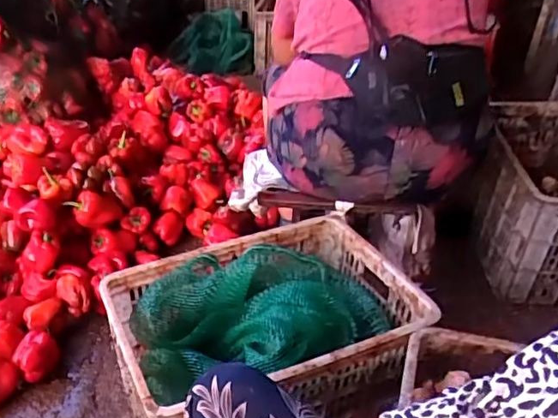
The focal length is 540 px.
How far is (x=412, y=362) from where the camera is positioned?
2.666ft

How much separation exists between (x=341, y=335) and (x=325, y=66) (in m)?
0.497

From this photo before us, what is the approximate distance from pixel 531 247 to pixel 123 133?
1093 millimetres

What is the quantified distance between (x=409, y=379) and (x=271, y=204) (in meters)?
0.509

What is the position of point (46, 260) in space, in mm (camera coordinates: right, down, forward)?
(-571, 125, 1247)

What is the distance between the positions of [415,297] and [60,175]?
915 mm

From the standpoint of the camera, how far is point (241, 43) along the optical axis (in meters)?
2.535

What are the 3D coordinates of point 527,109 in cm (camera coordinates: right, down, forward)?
(65.8, -25.2, 165.4)

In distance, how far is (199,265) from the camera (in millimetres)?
1021

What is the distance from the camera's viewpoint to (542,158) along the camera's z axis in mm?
1668

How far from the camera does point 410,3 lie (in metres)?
1.012

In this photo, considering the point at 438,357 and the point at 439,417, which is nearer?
the point at 439,417

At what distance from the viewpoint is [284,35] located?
1215mm

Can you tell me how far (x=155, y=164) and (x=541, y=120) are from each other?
1.096m

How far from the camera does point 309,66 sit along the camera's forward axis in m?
1.105

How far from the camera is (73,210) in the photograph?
1.318 meters

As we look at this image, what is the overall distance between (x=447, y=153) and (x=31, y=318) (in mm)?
941

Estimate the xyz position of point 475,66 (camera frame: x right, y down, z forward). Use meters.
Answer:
(0.321, -0.230, 1.027)

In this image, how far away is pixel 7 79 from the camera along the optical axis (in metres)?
1.554
